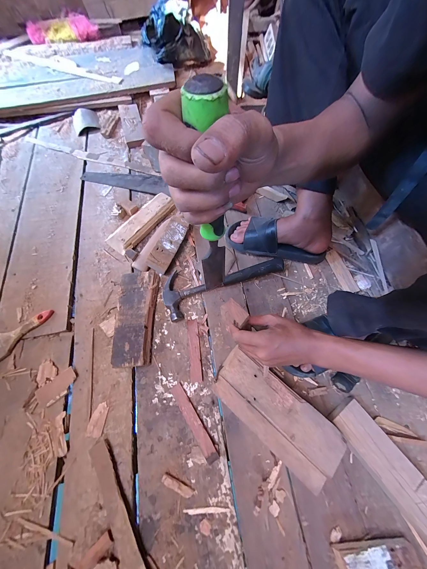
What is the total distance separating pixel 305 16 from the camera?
0.323 m

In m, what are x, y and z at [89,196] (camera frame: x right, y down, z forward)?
(-0.388, -0.275, 0.641)

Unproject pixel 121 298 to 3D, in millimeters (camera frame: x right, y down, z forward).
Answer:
(-219, 32, 487)

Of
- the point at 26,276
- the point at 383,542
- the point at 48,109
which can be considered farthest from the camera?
the point at 48,109

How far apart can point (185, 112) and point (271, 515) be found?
578 millimetres

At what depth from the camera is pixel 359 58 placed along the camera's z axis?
0.325m

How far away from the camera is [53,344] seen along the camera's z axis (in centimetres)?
48.8

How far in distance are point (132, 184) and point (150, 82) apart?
1.479ft

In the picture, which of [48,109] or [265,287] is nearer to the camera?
[265,287]

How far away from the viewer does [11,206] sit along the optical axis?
0.641 metres

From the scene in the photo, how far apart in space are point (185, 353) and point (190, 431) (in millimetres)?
150

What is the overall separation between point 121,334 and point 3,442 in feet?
1.007

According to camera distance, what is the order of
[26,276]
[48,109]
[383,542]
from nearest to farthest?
[383,542] → [26,276] → [48,109]

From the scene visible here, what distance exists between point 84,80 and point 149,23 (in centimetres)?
31.4

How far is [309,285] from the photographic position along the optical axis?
0.536 meters

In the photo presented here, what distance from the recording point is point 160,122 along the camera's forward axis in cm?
12.3

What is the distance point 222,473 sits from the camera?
0.386 metres

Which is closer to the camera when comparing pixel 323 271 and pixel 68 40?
pixel 323 271

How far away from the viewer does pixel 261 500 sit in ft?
1.185

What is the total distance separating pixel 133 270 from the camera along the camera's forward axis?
55.8cm

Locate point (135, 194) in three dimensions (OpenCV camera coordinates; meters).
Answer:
(-0.249, -0.289, 0.653)

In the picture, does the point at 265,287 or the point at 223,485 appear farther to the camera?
the point at 265,287

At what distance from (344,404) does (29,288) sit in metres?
0.802
